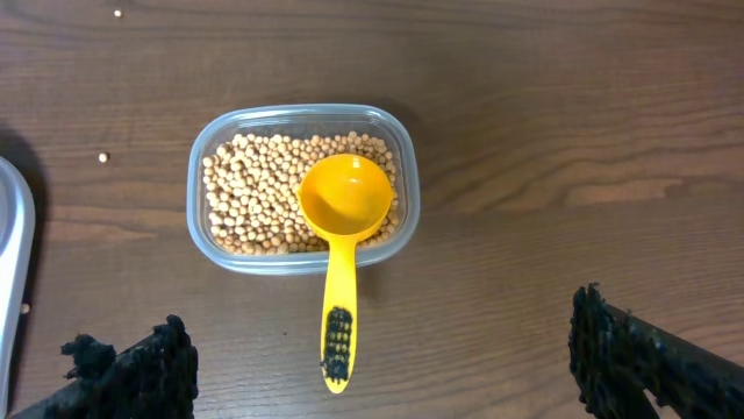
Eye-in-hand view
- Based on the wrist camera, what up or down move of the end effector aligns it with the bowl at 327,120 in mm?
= up by 13
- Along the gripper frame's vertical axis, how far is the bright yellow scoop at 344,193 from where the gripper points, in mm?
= down by 35
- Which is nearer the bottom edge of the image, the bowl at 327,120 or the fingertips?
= The fingertips
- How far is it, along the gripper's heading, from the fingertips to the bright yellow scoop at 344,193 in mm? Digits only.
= 184
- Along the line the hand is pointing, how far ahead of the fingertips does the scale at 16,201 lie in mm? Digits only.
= 198
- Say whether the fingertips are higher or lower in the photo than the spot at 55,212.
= Lower
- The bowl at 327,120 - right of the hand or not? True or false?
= False
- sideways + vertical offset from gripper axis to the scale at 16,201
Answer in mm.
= left by 281, then down by 48
